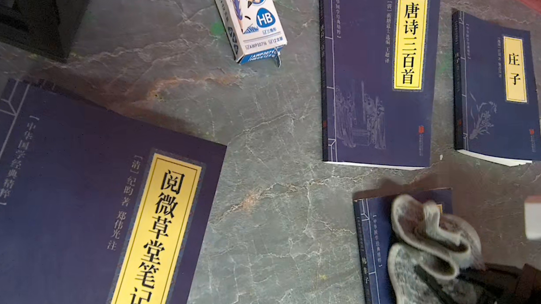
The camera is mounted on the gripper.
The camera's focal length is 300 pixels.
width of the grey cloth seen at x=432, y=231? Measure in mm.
~56 mm
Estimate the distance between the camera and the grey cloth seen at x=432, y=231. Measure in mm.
~286 mm
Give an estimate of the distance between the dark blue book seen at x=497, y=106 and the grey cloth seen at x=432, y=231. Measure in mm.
~255 mm
